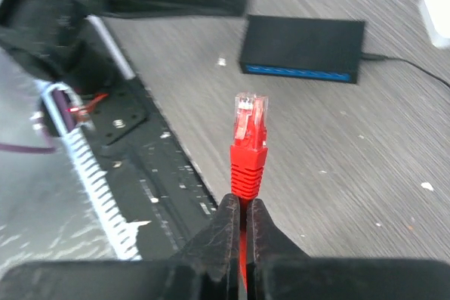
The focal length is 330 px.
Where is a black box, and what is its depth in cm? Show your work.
Position in the image: (307, 48)
Edge pixels: (243, 41), (361, 52)
Size in pixels = √((361 - 243)² + (52 - 41)²) = 119 px
Real size ≈ 13.5 cm
Distance = focal length × real size / size in pixels = 330 × 13.5 / 119 = 37.4 cm
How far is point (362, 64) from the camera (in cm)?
37.6
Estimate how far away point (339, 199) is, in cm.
34.5
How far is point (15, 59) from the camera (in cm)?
32.9
